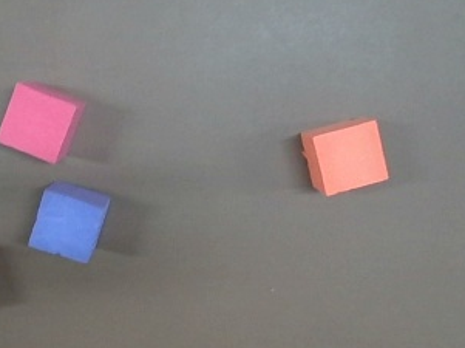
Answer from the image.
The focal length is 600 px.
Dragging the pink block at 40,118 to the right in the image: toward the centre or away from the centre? Toward the centre
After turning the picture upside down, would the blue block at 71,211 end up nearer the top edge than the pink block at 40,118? Yes
